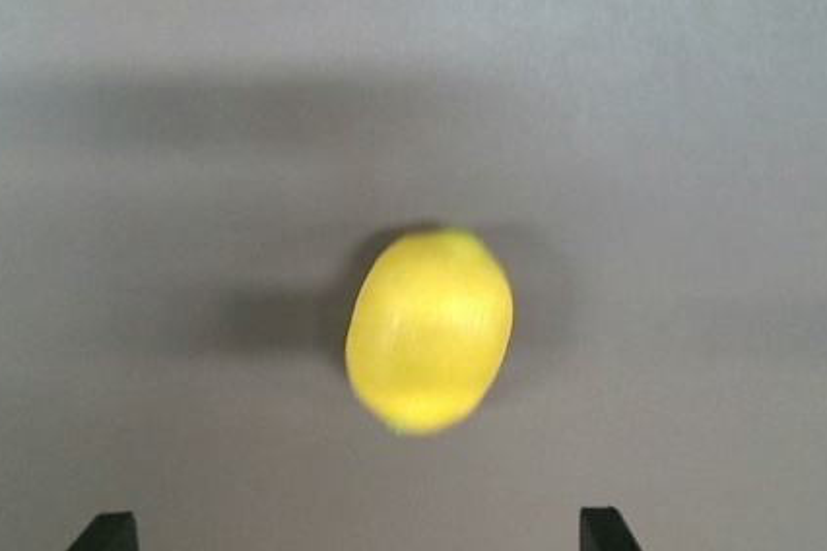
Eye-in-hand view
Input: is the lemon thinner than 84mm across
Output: yes
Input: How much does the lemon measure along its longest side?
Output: 83mm
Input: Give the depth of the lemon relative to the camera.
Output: 274mm
